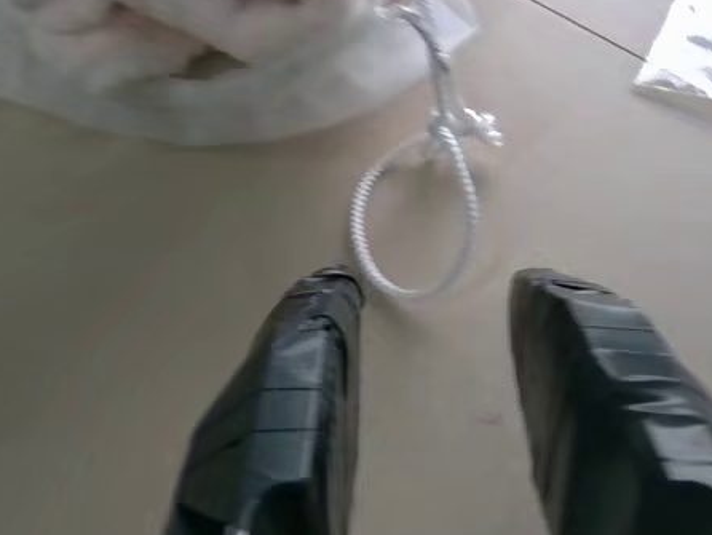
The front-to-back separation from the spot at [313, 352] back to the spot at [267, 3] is 11 cm.
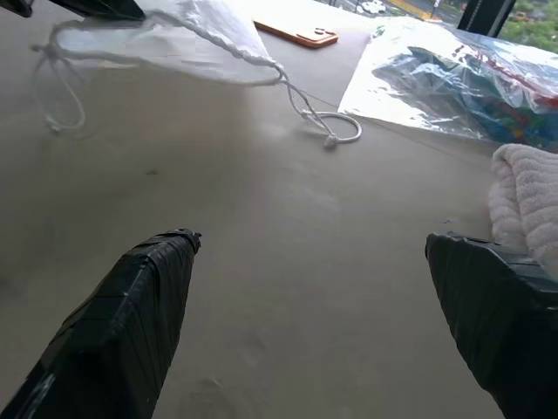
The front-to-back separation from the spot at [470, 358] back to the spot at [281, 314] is 9 cm.
